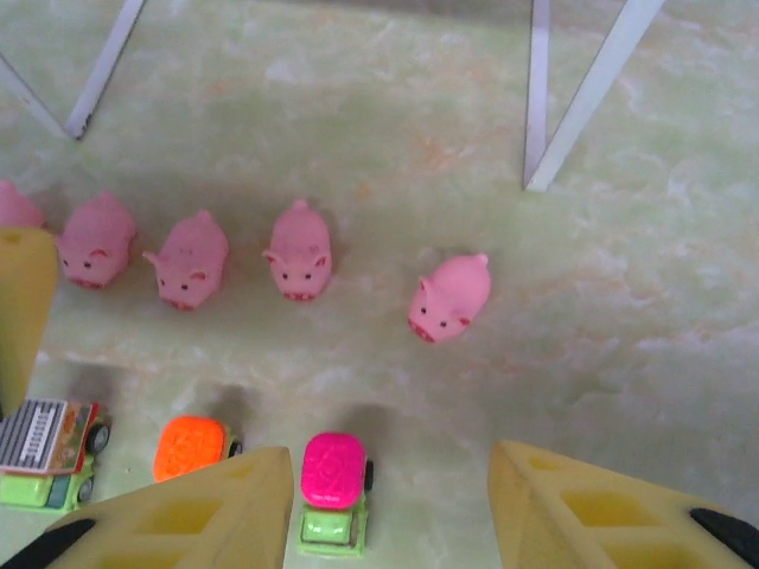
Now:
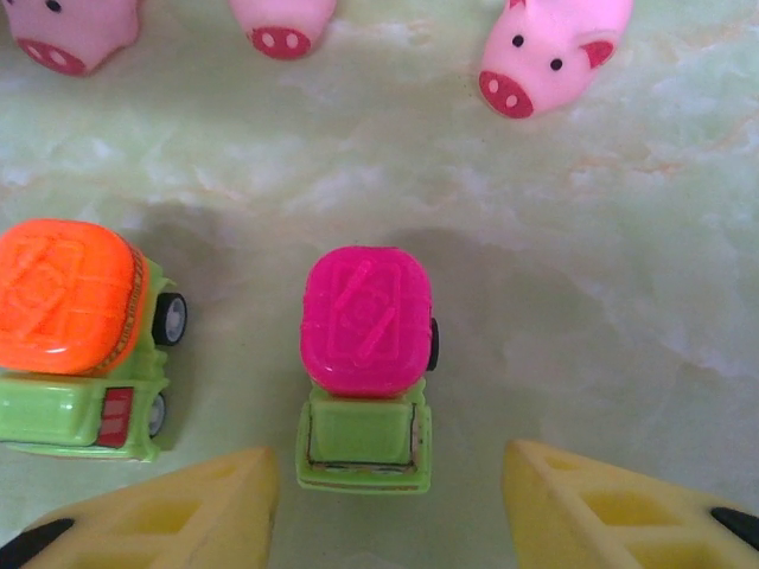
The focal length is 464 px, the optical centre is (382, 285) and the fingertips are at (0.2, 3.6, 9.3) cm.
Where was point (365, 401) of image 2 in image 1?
[330, 512]
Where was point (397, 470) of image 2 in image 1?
[345, 547]
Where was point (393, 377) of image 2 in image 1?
[342, 502]
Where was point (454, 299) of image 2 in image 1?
[386, 448]
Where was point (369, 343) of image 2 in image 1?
[332, 485]
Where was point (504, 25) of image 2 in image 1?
[418, 298]
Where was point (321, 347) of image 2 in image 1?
[310, 486]
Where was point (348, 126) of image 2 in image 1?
[334, 341]
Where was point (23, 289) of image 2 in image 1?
[178, 454]
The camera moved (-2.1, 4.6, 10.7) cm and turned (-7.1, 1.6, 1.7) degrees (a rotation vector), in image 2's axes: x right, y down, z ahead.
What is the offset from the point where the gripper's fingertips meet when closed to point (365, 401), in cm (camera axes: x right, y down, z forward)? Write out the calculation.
Same point in image 1: (330, 512)
Lens distortion: small
Corrected for the turn = (330, 512) rotated by (7.1, -1.6, -1.7) degrees = (325, 447)
Shift in y = 447 - 401 = 46 px
Pixels from centre = 447 - 285 = 162 px
Depth = (focal length * move down - pixels from centre * move ahead) / shift = (464 * 4.6 - 162 * 10.7) / 46 = (2134.4 - 1733.4) / 46 = 401 / 46 = 8.7 cm
Right of the camera = (x - centre x) * depth / focal length = (365 - 382) * 8.7 / 464 = -0.3 cm
Down from the camera = (y - centre y) * depth / focal length = (401 - 285) * 8.7 / 464 = 2.2 cm
Offset = (right, down, depth) - fingertips = (-0.3, 2.2, 8.7) - (0.2, 3.6, 9.3) = (-0.5, -1.4, -0.6) cm
Between the fingers? maybe
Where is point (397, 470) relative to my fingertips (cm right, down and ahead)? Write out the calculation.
Same point in image 1: (345, 547)
Lens distortion: small
Corrected for the turn = (345, 547) rotated by (7.1, -1.6, -1.7) degrees = (341, 477)
Shift in x = 341 - 397 = -56 px
Pixels from centre = 341 - 382 = -41 px
Depth = (focal length * move right - pixels from centre * move ahead) / shift = (464 * (-2.1) - (-41) * 10.7) / (-56) = (-974.4 - (-438.7)) / (-56) = -535.7 / (-56) = 9.6 cm
Right of the camera = (x - centre x) * depth / focal length = (397 - 382) * 9.6 / 464 = 0.3 cm
Down from the camera = (y - centre y) * depth / focal length = (470 - 285) * 9.6 / 464 = 3.8 cm
Offset = (right, down, depth) - fingertips = (0.3, 3.8, 9.6) - (0.2, 3.6, 9.3) = (0.1, 0.2, 0.3) cm
Between the fingers? yes
